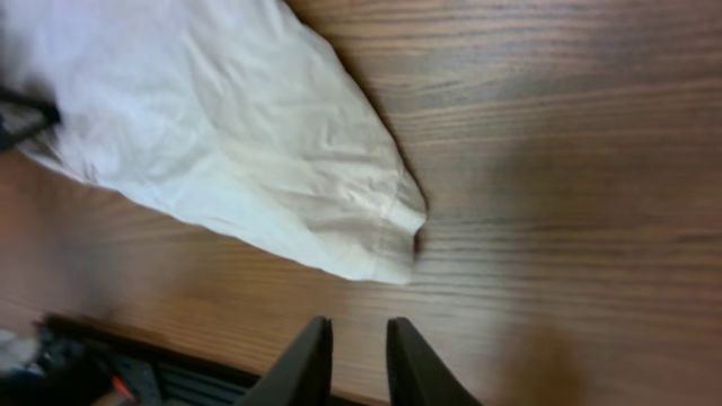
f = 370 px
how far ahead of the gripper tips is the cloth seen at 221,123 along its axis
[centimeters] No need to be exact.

22 cm

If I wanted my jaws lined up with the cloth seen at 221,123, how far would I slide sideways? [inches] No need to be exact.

4 in to the left

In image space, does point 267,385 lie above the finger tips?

no

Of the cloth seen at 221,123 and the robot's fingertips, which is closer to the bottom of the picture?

the robot's fingertips

